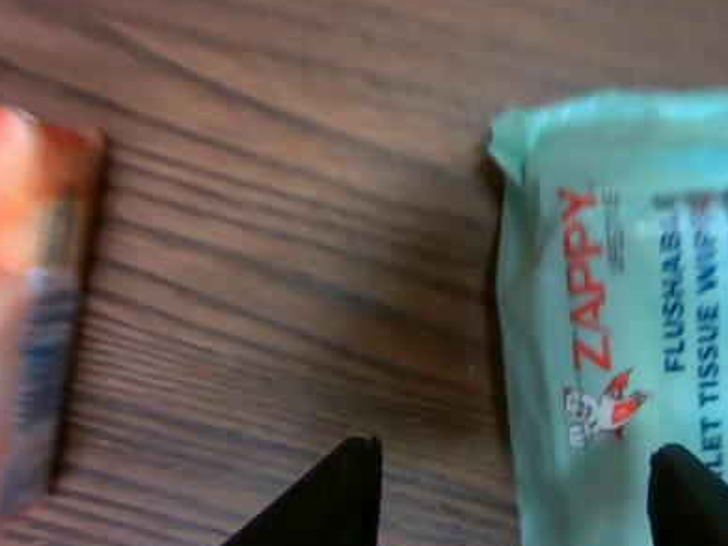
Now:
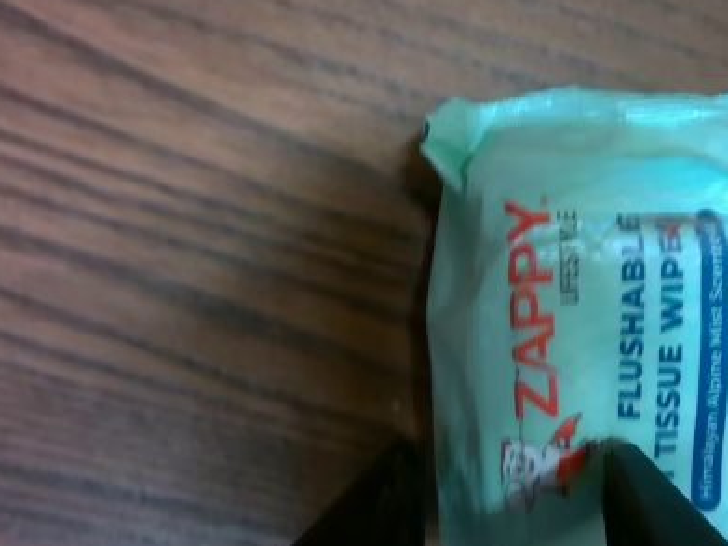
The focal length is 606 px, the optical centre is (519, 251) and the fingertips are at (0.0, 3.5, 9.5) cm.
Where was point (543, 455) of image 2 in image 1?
[599, 403]
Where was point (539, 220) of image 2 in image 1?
[587, 203]
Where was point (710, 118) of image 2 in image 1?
out of view
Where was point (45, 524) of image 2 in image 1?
[201, 465]
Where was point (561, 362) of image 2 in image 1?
[612, 323]
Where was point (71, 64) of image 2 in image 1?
[209, 100]
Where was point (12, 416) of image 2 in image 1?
[173, 379]
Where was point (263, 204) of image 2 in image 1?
[358, 203]
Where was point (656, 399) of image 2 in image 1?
[697, 353]
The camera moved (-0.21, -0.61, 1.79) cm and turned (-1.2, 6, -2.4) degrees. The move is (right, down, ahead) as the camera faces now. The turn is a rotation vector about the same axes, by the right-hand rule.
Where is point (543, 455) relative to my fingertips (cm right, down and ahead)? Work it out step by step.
Match in image 1: (599, 403)
Lens distortion: small
With the camera's turn undone = (599, 403) rotated by (1.2, -6, 2.4) degrees = (529, 390)
Disparity in y = 390 − 455 = -65 px
Pixels from centre = 390 − 251 = 139 px
Depth = (focal length × move down − pixels from centre × move ahead) / disparity = (606 × (-0.61) − 139 × 1.79) / (-65) = (-369.66 − 248.81) / (-65) = -618.47 / (-65) = 9.5 cm
Right of the camera = (x − centre x) × depth / focal length = (543 − 519) × 9.5 / 606 = 0.4 cm
Down from the camera = (y − centre y) × depth / focal length = (455 − 251) × 9.5 / 606 = 3.2 cm
Offset = (right, down, depth) − fingertips = (0.4, 3.2, 9.5) − (0.0, 3.5, 9.5) = (0.4, -0.3, 0.0) cm
Would closing now pinch that exact spot? yes
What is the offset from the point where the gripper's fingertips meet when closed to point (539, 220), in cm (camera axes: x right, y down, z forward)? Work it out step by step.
Match in image 1: (587, 203)
Lens distortion: small
With the camera's turn undone = (587, 203) rotated by (1.2, -6, 2.4) degrees = (526, 192)
Disparity in y = 192 − 220 = -28 px
Pixels from centre = 192 − 251 = -59 px
Depth = (focal length × move down − pixels from centre × move ahead) / disparity = (606 × (-0.61) − (-59) × 1.79) / (-28) = (-369.66 − (-105.61)) / (-28) = -264.05 / (-28) = 9.4 cm
Right of the camera = (x − centre x) × depth / focal length = (539 − 519) × 9.4 / 606 = 0.3 cm
Down from the camera = (y − centre y) × depth / focal length = (220 − 251) × 9.4 / 606 = -0.5 cm
Offset = (right, down, depth) − fingertips = (0.3, -0.5, 9.4) − (0.0, 3.5, 9.5) = (0.3, -4.0, -0.1) cm
Would closing now pinch that exact spot? no
